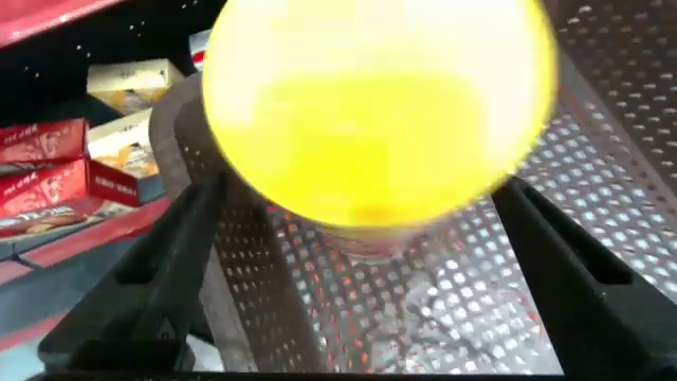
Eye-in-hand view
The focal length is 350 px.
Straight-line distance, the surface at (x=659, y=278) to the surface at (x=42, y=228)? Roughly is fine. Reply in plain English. Straight-line distance, the surface at (x=659, y=278) to the surface at (x=42, y=228): 0.79 metres.
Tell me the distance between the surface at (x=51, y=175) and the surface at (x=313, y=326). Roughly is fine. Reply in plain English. The distance from the surface at (x=51, y=175) to the surface at (x=313, y=326) is 0.45 metres.
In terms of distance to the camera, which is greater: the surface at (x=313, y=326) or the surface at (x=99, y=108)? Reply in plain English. Between the surface at (x=313, y=326) and the surface at (x=99, y=108), the greater distance from the camera belongs to the surface at (x=99, y=108).
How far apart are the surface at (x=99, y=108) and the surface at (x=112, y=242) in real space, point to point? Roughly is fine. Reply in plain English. The vector from the surface at (x=99, y=108) to the surface at (x=112, y=242) has a length of 0.23 metres.
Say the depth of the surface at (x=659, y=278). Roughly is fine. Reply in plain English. The scene depth at the surface at (x=659, y=278) is 0.30 metres.
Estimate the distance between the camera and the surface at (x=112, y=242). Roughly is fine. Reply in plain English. In this image, the depth of the surface at (x=112, y=242) is roughly 0.61 metres.
